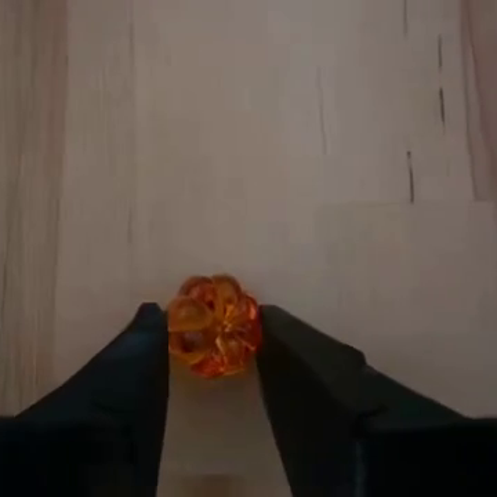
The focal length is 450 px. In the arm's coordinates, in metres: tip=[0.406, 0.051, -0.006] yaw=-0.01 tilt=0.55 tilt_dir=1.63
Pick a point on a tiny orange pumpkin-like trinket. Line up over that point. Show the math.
Tiny orange pumpkin-like trinket: pixel (214, 327)
Where the gripper would land: (224, 330)
Offset right in the picture ~ -0.002 m
Offset up in the picture ~ 0.000 m
Picture right, in the arm's axes = (cos(yaw), sin(yaw)) = (cos(-0.01), sin(-0.01)) = (1.000, -0.010)
Picture up, in the arm's axes = (-sin(yaw), cos(yaw)) = (0.010, 1.000)
Move = offset right * picture right + offset up * picture up = -0.002 * (1.000, -0.010) + 0.000 * (0.010, 1.000) = (-0.002, 0.000) m
Goal = tip + move = (0.406, 0.051) + (-0.002, 0.000) = (0.404, 0.051) m
Length of the move = sqrt((-0.002)**2 + 0.000**2) = 0.002 m
Lined up to begin with (within 0.02 m)? 0.002 < 0.02, so yes
